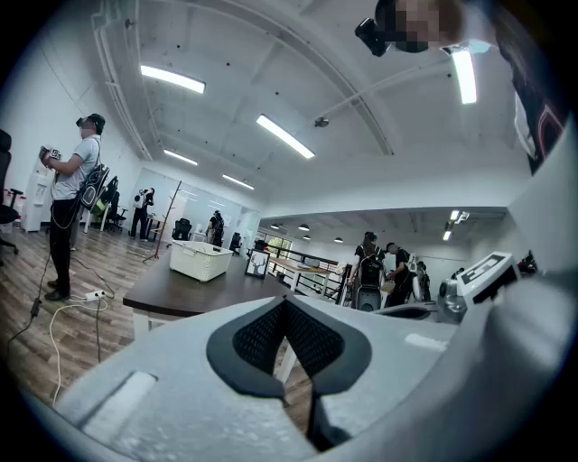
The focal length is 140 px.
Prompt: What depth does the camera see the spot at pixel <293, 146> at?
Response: About 231.0 centimeters

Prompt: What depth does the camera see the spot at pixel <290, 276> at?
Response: About 395.8 centimeters

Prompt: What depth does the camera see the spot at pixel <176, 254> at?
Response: About 57.1 centimeters

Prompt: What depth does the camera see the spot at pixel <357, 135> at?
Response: About 237.5 centimeters

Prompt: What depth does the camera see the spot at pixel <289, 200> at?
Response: About 481.1 centimeters

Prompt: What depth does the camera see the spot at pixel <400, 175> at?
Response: About 212.5 centimeters

